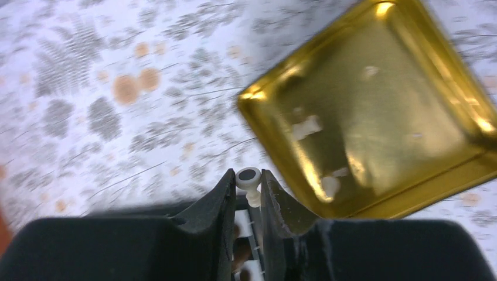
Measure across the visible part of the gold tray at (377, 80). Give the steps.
Real size ≈ 18.3 cm
Edges: (313, 38), (433, 202)
Size in the image = sqrt((433 - 313)^2 + (202 - 38)^2) = 203 px
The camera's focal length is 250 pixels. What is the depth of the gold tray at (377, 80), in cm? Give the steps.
Depth = focal length * real size / size in the image = 250 * 18.3 / 203 = 22.5 cm
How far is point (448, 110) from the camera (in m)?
0.23
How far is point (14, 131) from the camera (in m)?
0.41
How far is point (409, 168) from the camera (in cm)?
24.7
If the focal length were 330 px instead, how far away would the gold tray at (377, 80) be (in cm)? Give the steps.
Depth = focal length * real size / size in the image = 330 * 18.3 / 203 = 29.7 cm
